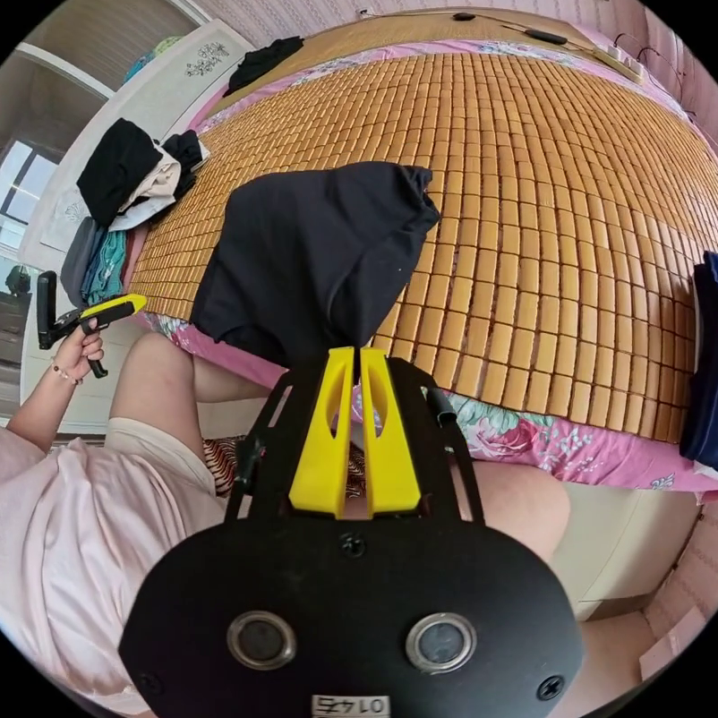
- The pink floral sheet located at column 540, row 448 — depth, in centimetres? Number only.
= 19.5
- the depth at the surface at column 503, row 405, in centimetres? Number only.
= 20.5
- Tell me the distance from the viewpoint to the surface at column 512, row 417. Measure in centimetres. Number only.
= 20.4
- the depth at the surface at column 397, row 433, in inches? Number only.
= 3.0
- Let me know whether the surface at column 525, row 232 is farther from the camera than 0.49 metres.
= no
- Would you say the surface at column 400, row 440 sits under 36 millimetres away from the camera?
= no
